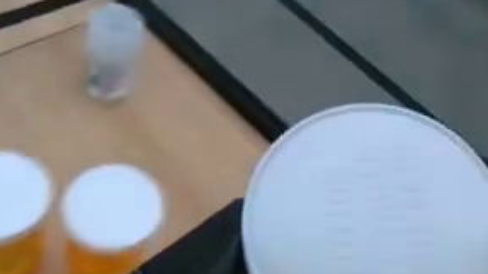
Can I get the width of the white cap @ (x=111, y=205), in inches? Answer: 1.8
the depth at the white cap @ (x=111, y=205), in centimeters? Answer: 26.3
